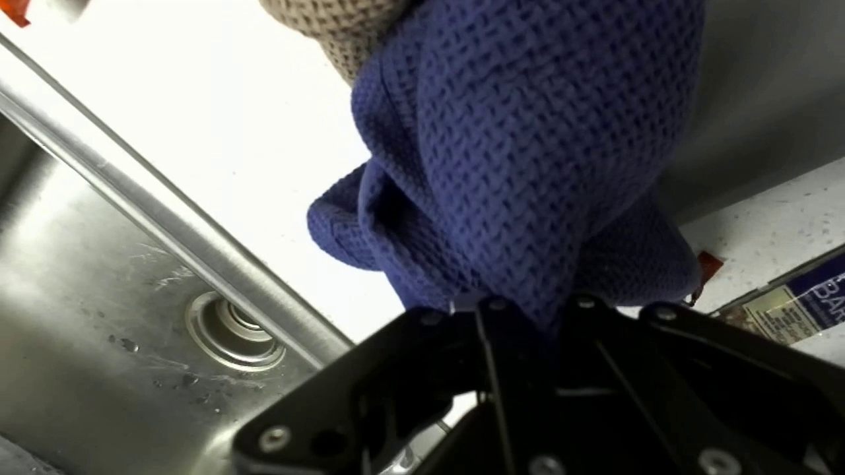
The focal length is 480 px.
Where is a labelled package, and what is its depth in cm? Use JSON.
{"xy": [792, 304], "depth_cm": 25.5}
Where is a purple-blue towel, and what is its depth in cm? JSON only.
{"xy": [528, 145], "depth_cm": 12.3}
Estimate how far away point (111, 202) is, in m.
0.310
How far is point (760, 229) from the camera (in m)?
0.252
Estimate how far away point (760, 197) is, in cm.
24.3
